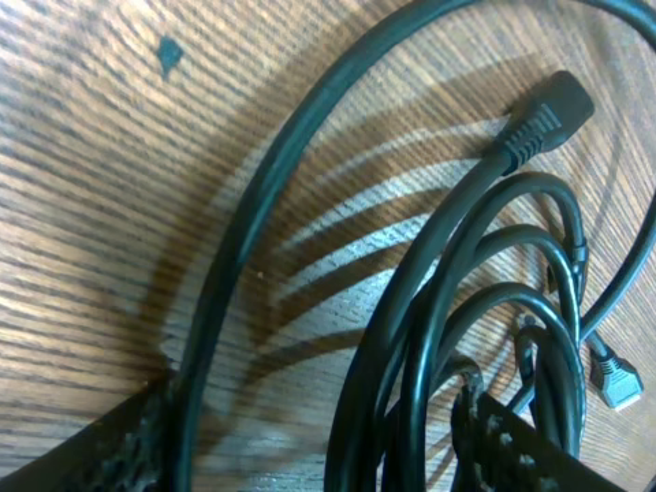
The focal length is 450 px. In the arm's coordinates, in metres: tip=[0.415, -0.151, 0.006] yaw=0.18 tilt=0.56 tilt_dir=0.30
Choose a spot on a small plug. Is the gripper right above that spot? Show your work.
Small plug: pixel (615, 380)
Going straight down, the gripper lands at: (319, 404)
Gap right in the image ≈ 0.171 m
Gap up in the image ≈ -0.072 m (measured in the arm's xy plane; from this camera angle, the point appears above the landing spot)
Image right, in the arm's axes = (cos(yaw), sin(yaw)) = (cos(0.18), sin(0.18)) = (0.984, 0.179)
Image up, in the arm's axes = (-sin(yaw), cos(yaw)) = (-0.179, 0.984)
Move = gap right × image right + gap up × image up = 0.171 × (0.984, 0.179) + (-0.072) × (-0.179, 0.984) = (0.181, -0.040) m
New position = tip + move = (0.415, -0.151) + (0.181, -0.040) = (0.596, -0.191) m
Length of the move = √(0.181² + (-0.040)²) = 0.185 m
Lined up (within 0.02 m)? 0.185 ≥ 0.02, so no
